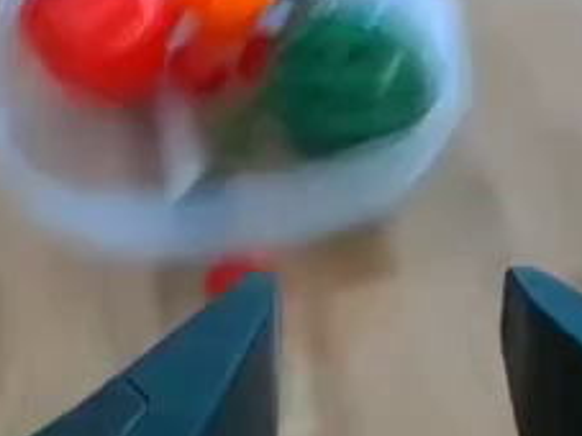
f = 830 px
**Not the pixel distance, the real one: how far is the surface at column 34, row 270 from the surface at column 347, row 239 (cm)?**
About 11.6 cm.

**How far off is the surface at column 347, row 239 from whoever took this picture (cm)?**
Roughly 31.0 cm from the viewpoint.

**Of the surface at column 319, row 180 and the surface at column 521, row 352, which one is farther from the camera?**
The surface at column 319, row 180 lies farther out.

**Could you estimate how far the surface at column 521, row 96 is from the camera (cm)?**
Approximately 34.5 cm.

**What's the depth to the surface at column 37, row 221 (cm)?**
Looks like 32.4 cm.

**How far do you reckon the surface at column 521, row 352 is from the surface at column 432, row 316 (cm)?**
They're about 19.4 cm apart.

